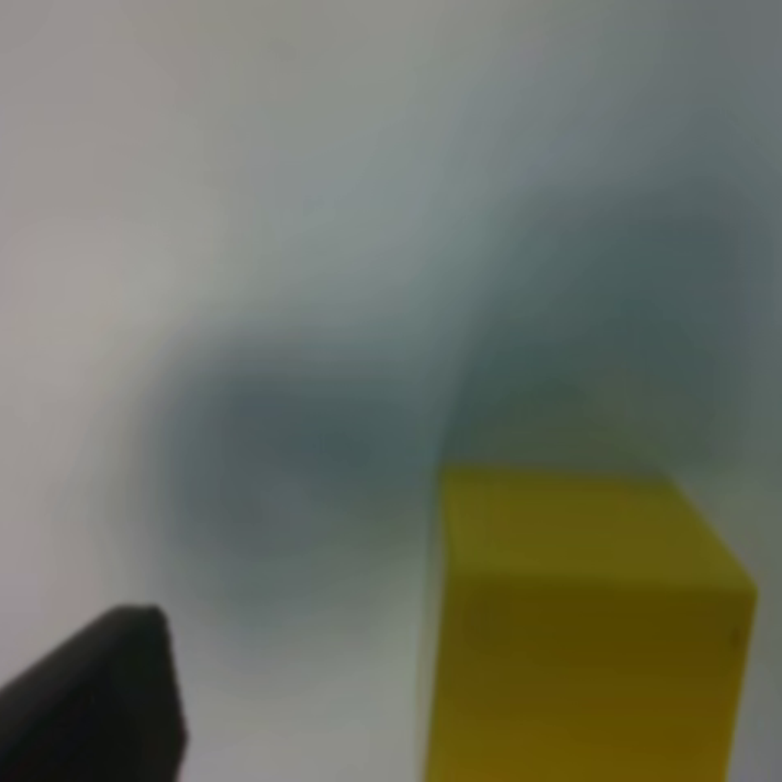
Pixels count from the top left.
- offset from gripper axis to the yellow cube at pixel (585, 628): right 0.6 cm, up 0.4 cm
